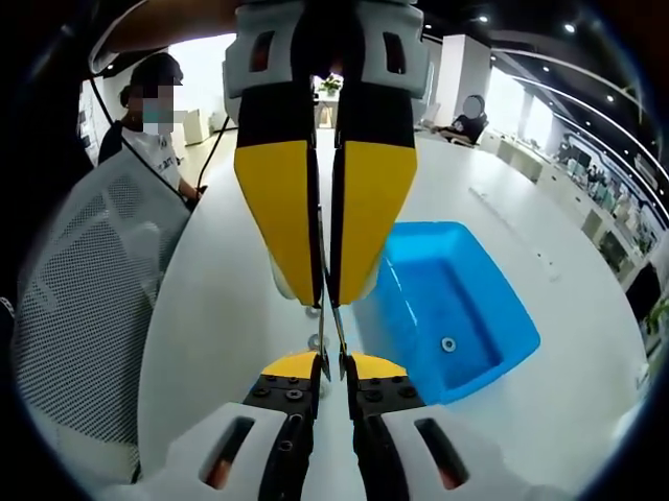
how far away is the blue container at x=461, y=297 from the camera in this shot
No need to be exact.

approximately 21 centimetres

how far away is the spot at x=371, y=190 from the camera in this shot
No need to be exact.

approximately 6 centimetres

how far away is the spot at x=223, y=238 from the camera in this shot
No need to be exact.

approximately 26 centimetres

